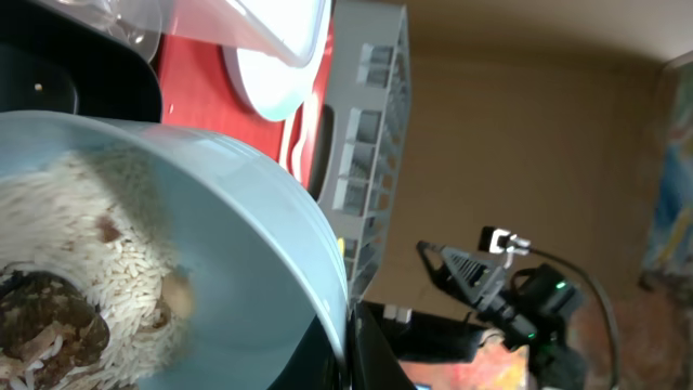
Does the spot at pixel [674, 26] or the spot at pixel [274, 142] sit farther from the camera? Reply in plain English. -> Comparing the spot at pixel [274, 142] and the spot at pixel [674, 26], the more distant object is the spot at pixel [674, 26].
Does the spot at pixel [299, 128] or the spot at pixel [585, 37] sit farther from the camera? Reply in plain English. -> Comparing the spot at pixel [585, 37] and the spot at pixel [299, 128], the more distant object is the spot at pixel [585, 37].
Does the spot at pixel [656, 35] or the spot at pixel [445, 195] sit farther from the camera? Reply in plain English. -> Comparing the spot at pixel [445, 195] and the spot at pixel [656, 35], the more distant object is the spot at pixel [445, 195].
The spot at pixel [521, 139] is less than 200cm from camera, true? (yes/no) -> Yes.
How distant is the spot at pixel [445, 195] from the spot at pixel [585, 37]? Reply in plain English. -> Going straight from the spot at pixel [585, 37] to the spot at pixel [445, 195] covers 50.3cm.
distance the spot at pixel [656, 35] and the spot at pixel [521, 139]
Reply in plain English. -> The Euclidean distance from the spot at pixel [656, 35] to the spot at pixel [521, 139] measures 35.9cm.
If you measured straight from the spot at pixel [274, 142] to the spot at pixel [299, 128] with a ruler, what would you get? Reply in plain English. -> The 3D distance between the spot at pixel [274, 142] and the spot at pixel [299, 128] comes to 6.2cm.
